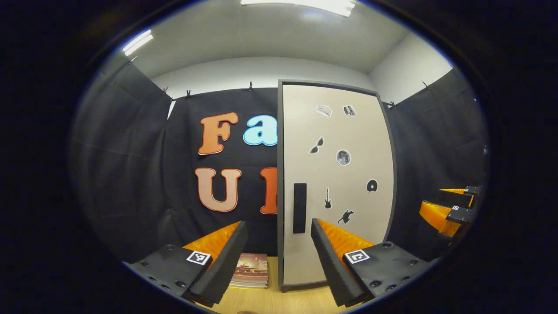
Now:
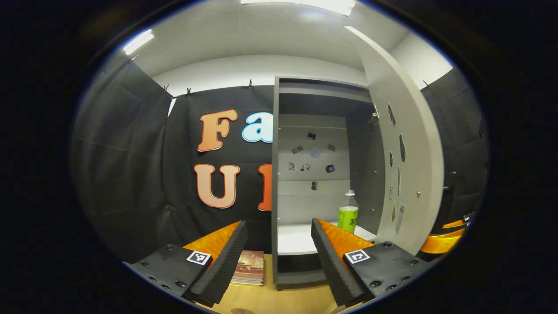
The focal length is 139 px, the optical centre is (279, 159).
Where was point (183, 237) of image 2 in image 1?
[185, 241]
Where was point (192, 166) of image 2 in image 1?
[192, 170]
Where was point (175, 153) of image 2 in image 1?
[175, 156]
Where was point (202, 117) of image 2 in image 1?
[202, 120]
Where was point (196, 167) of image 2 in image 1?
[197, 171]
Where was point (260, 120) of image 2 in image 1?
[261, 123]
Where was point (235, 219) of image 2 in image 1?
[236, 220]
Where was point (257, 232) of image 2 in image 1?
[260, 235]
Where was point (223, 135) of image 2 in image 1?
[224, 138]
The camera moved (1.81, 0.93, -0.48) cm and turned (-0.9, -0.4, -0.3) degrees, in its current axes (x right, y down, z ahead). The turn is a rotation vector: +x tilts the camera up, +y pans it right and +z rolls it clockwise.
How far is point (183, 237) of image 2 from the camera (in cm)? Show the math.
In image 1: (185, 241)
Lens distortion: too large to triangulate
Estimated depth ~ 64.1 cm
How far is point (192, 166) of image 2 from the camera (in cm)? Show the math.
In image 1: (192, 170)
Lens distortion: too large to triangulate
Estimated depth ~ 77.4 cm
